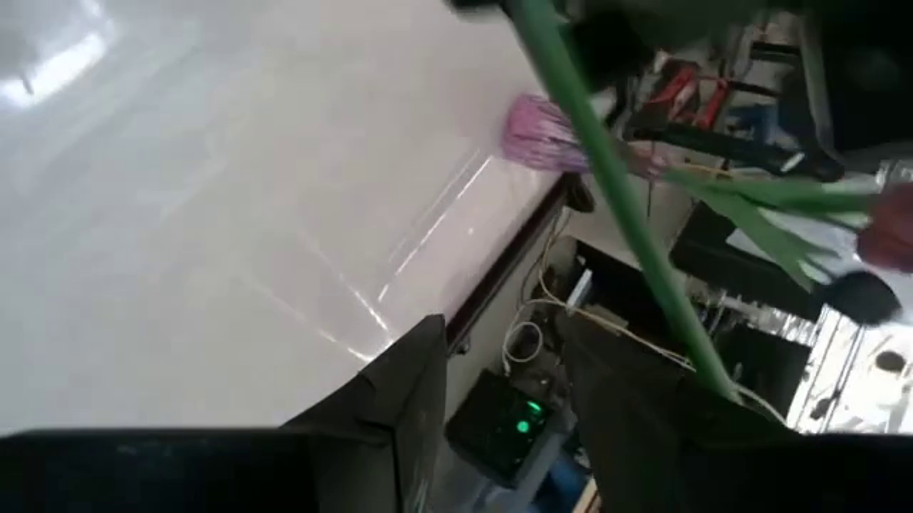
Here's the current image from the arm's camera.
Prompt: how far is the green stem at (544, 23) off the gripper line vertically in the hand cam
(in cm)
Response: up 6.5

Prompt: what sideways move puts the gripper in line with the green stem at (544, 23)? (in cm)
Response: right 0.2

